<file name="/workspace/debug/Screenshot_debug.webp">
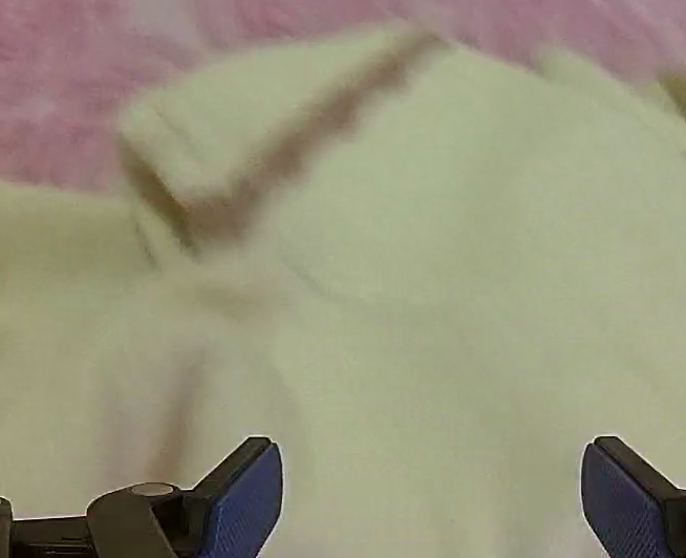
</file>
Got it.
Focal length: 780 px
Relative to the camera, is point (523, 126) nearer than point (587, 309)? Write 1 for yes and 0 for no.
0
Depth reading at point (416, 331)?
I'd say 10.2 inches.
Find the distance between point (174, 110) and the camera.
It's roughly 10.4 inches from the lens.
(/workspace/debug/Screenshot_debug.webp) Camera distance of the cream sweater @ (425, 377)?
9.9 inches from the camera.
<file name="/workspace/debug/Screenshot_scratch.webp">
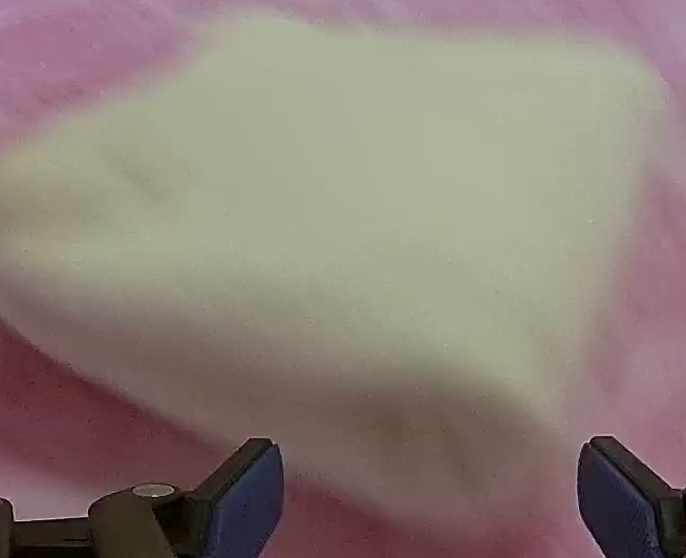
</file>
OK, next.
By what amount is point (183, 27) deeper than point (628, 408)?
10.2 inches behind.
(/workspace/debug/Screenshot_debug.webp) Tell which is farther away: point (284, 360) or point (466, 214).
Farther: point (466, 214)
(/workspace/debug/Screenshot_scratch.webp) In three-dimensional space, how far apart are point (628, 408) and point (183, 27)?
It's about 15.3 inches.
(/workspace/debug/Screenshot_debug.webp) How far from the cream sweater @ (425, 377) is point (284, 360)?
1.8 inches or so.
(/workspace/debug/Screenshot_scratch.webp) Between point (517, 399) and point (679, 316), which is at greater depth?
Point (679, 316) is deeper.
